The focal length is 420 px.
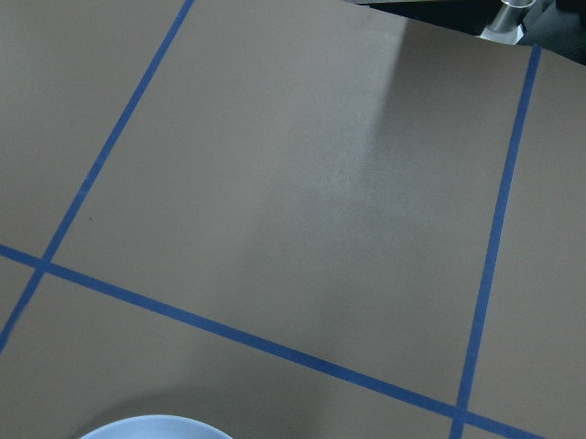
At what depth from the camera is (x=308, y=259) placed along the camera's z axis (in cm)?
40.6

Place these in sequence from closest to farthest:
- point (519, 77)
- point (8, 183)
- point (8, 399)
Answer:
point (8, 399), point (8, 183), point (519, 77)

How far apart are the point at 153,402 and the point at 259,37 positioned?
39.7 cm

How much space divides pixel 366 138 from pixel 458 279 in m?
0.169

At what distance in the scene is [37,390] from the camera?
0.367 metres

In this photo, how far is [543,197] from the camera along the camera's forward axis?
0.427 m

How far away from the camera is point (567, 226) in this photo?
16.43 inches

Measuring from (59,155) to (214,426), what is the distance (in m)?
0.310

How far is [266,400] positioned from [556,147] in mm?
387

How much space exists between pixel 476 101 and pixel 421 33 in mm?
106

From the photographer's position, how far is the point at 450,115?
0.457 m

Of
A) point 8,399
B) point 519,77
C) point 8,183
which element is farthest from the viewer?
point 519,77

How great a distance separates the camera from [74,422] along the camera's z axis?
359 millimetres

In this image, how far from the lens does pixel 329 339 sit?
38.2cm

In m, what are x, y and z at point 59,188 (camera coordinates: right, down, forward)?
(-0.237, -0.030, 0.427)

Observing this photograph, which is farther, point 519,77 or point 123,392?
point 519,77

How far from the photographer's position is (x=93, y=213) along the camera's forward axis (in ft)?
1.376

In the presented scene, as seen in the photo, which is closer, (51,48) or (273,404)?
(273,404)

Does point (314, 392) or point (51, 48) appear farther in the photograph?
point (51, 48)

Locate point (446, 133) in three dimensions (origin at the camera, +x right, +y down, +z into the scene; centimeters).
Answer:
(16.2, -9.0, 45.0)

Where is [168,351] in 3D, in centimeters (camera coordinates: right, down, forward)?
(-11.3, 11.9, 37.8)

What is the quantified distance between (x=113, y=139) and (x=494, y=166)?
0.399 metres

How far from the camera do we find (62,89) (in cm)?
46.5
